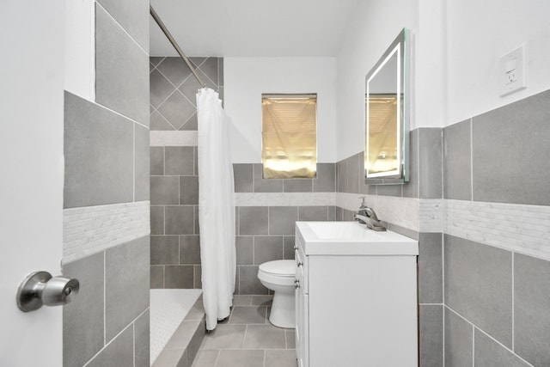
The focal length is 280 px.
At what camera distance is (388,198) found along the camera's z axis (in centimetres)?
158

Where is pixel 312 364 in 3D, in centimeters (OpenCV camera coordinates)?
(16, 78, 122)

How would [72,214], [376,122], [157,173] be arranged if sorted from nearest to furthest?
[72,214] < [376,122] < [157,173]

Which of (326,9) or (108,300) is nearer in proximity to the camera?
(108,300)

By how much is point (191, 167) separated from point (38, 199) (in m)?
2.48

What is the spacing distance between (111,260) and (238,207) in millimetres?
2047

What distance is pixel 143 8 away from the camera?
3.56 ft

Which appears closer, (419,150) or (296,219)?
(419,150)

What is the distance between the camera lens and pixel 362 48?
2.05 meters

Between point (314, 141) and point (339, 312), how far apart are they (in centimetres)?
203

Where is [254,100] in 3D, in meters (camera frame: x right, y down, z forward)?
(-0.21, -0.85, 2.91)

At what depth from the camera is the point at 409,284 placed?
4.02 ft

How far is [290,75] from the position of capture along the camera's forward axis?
9.59 feet

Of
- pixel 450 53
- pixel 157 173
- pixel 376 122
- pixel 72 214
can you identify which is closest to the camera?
pixel 72 214

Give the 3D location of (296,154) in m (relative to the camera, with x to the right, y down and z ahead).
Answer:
(0.23, -0.31, 2.98)

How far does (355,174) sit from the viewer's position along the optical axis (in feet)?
7.25

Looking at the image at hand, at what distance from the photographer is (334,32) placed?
2482mm

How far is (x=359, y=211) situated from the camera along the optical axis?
184cm

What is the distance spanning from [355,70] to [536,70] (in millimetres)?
1543

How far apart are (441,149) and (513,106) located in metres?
0.39

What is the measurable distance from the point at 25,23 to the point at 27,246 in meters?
0.35

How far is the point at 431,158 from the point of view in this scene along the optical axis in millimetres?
1236

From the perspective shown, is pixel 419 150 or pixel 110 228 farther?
pixel 419 150
